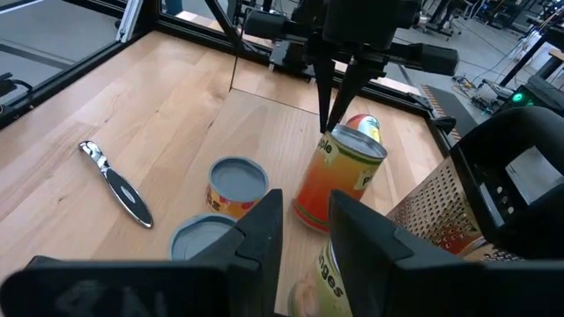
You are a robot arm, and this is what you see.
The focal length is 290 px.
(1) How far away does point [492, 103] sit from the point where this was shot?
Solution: 345.2 centimetres
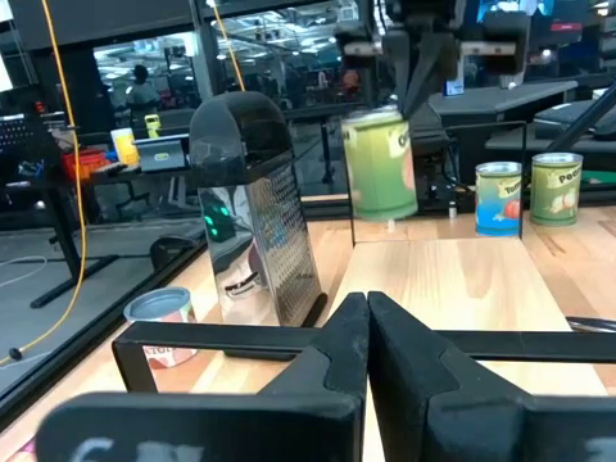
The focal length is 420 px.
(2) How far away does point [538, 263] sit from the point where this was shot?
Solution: 50.9 centimetres
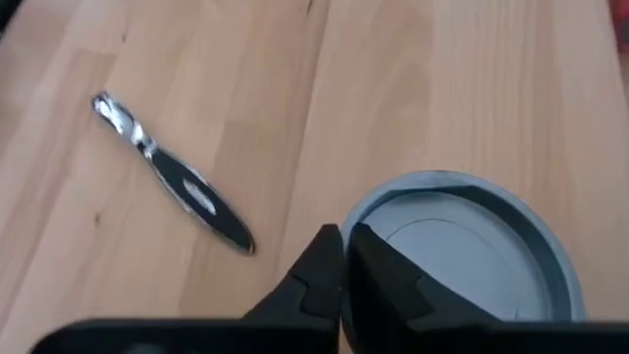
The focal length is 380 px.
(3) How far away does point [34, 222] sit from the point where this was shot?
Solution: 23.0 centimetres
